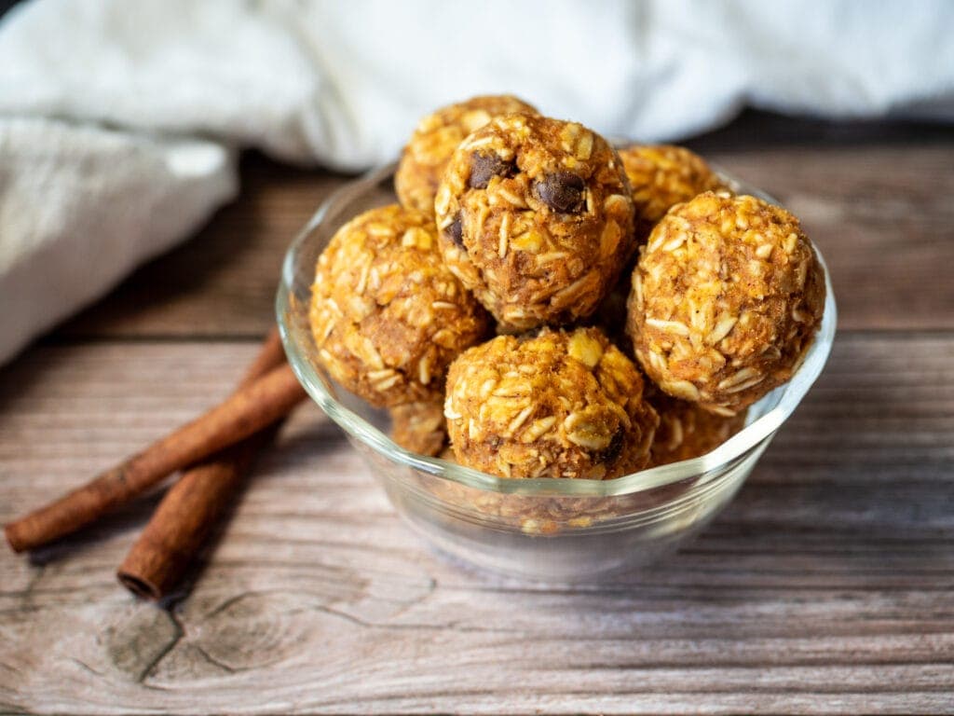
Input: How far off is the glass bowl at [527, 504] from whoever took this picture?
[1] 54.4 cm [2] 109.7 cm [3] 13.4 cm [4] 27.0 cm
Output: 4
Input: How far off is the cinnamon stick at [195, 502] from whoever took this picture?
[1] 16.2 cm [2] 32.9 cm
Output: 2
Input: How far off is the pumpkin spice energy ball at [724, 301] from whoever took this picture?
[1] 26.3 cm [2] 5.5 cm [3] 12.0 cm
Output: 1
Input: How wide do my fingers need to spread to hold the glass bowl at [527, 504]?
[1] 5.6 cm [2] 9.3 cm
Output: 2
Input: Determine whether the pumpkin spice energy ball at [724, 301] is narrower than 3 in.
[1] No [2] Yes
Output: 2
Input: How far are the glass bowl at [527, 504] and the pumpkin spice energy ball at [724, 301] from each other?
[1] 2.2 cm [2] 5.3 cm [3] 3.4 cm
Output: 2
